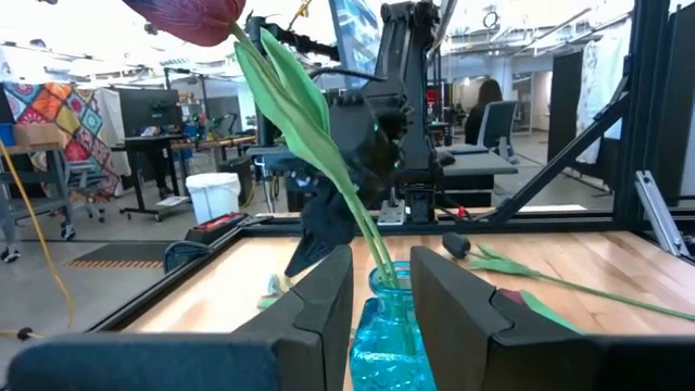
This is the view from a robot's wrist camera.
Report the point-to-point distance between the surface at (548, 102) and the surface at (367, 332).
5.56 meters.
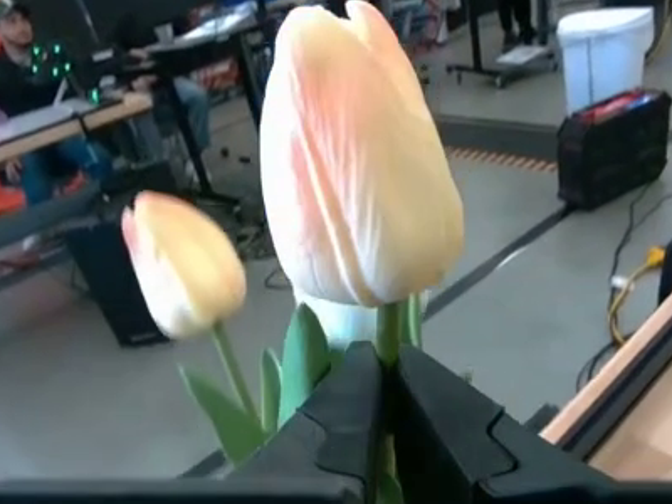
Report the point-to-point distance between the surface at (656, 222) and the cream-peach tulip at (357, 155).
2.43 meters.
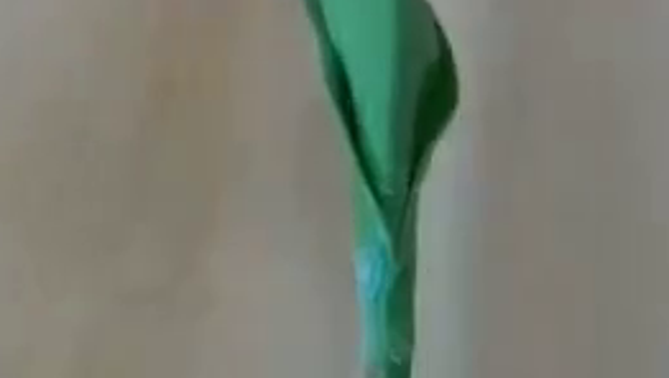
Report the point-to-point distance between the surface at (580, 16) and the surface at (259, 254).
0.07 meters.
